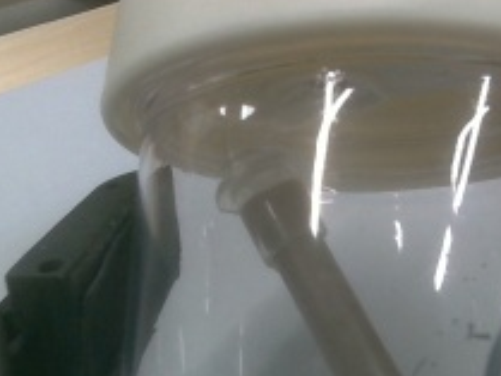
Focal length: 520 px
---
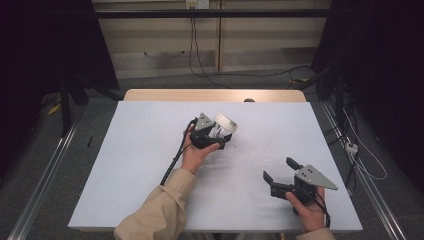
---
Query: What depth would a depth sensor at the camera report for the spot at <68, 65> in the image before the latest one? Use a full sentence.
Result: The camera is separated from the spot at <68, 65> in the image before the latest one by 0.318 metres.
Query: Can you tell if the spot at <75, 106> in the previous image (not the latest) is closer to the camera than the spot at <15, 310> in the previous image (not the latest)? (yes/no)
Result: no
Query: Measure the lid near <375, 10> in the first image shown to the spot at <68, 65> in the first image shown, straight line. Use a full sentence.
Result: From the lid near <375, 10> in the first image shown to the spot at <68, 65> in the first image shown it is 0.288 metres.
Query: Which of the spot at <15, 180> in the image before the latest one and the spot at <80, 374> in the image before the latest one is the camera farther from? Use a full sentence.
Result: Comparing the spot at <15, 180> in the image before the latest one with the spot at <80, 374> in the image before the latest one, the object at greater depth is the spot at <15, 180> in the image before the latest one.
